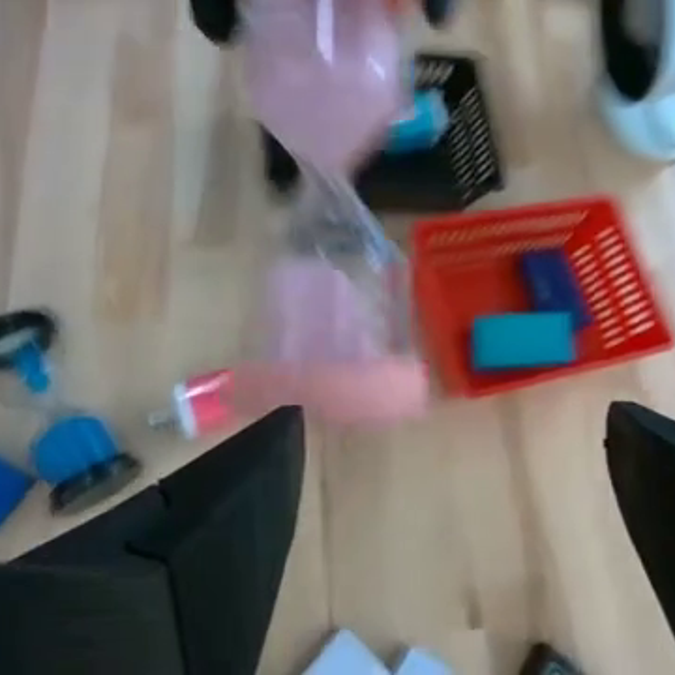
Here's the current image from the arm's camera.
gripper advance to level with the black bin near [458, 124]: 15 inches.
